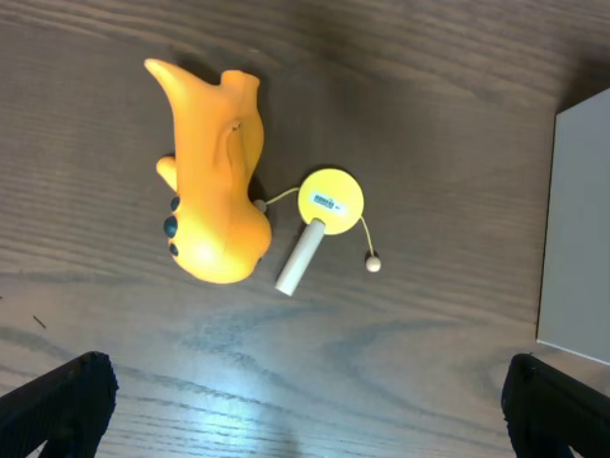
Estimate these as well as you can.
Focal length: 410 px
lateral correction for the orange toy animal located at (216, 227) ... left
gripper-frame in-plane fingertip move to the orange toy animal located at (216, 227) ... 5.2 centimeters to the left and 3.7 centimeters down
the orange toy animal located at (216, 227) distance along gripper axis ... 15.6 centimeters
